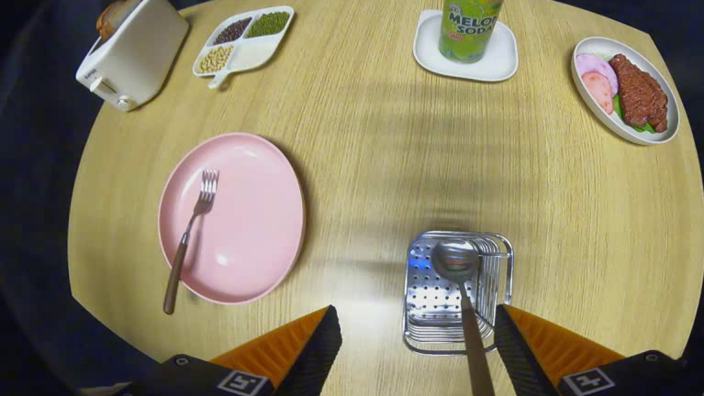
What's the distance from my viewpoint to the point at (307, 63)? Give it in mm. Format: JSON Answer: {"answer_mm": 367}
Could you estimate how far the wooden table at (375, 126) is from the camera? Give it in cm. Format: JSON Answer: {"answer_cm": 32.8}
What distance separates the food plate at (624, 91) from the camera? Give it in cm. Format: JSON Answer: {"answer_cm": 24.7}
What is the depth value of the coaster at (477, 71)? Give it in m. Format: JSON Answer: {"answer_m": 0.314}
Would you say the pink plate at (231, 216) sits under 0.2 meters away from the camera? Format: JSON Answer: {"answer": false}
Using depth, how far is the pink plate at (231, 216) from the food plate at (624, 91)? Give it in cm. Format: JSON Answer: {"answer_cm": 53.0}
